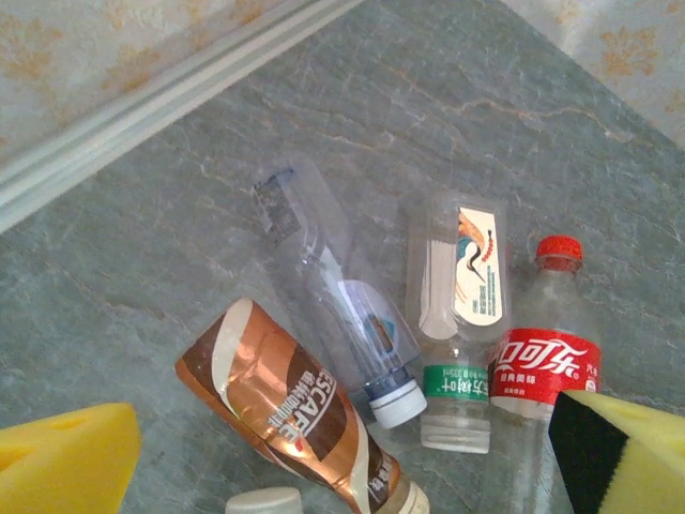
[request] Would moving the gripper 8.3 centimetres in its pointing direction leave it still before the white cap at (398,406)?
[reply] Yep.
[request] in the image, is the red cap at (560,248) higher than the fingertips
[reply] Yep.
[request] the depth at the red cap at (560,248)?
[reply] 30.4 centimetres.
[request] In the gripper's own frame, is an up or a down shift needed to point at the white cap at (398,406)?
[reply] Down.
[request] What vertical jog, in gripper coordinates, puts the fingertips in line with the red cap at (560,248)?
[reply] Down: 5.5 centimetres.
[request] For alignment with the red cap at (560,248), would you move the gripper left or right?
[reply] Right.
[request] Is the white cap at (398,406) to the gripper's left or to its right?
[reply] Right.
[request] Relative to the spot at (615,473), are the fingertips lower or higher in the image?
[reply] Higher.
